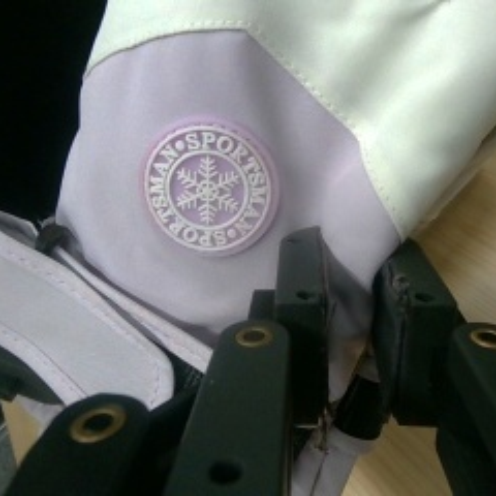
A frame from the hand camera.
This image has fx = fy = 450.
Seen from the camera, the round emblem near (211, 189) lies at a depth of 3.8 inches.
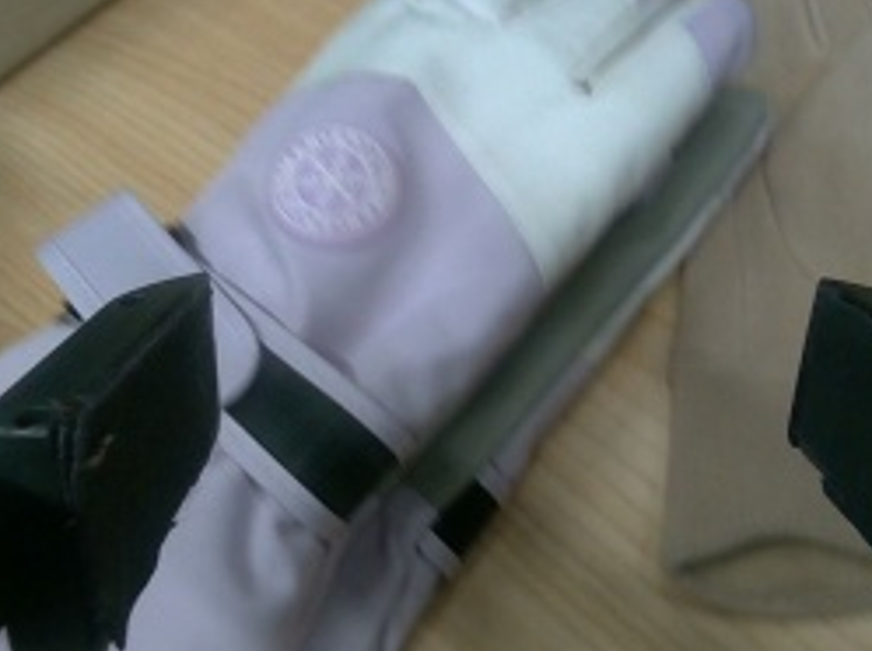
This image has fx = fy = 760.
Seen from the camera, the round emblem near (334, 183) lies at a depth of 6.5 inches.
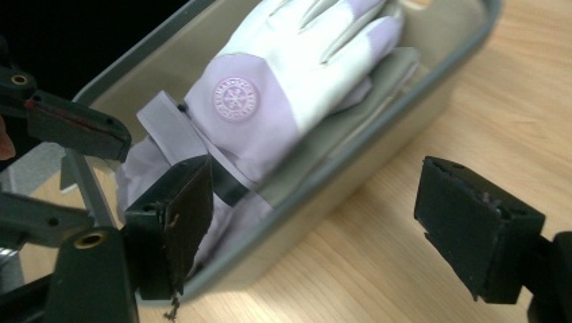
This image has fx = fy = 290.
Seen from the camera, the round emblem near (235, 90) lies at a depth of 7.6 inches.
